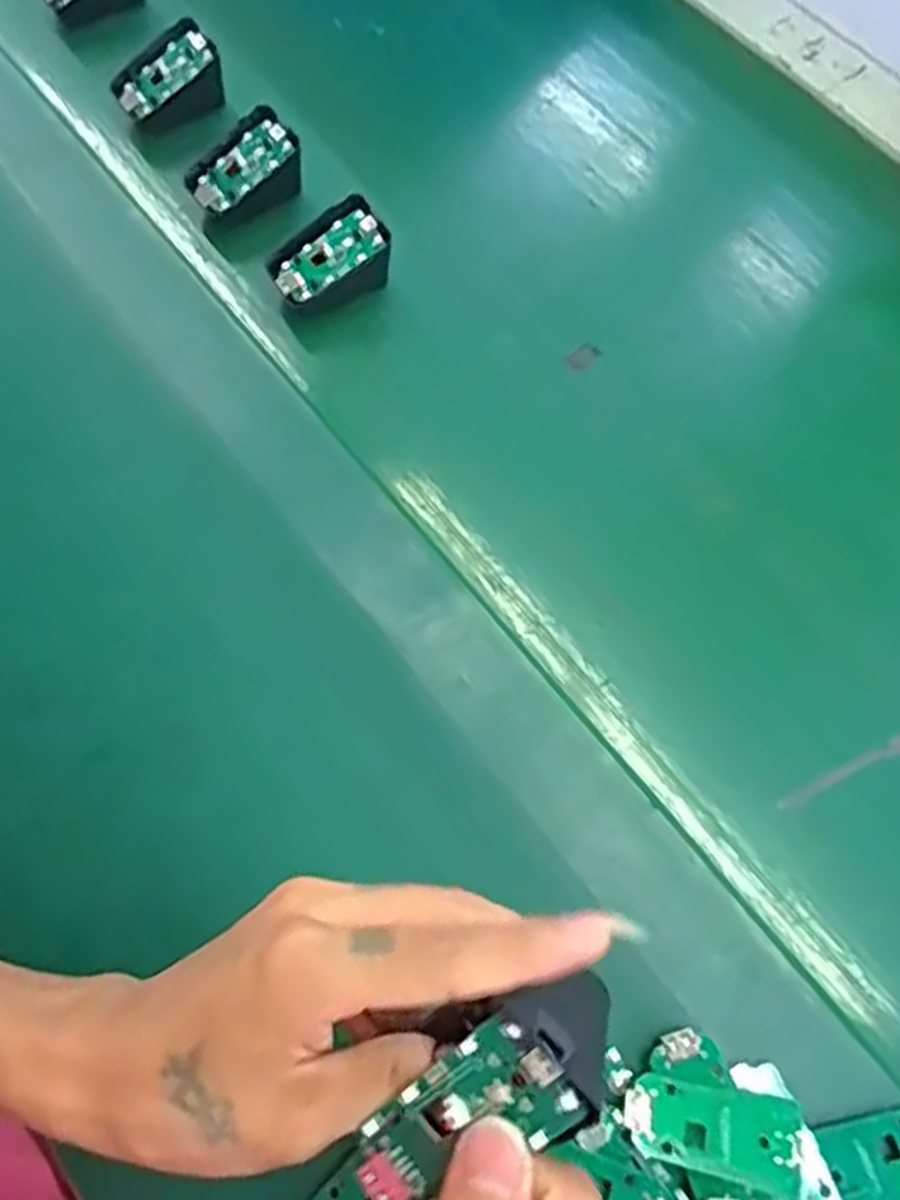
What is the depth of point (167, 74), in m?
0.539
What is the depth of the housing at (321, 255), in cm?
50.8
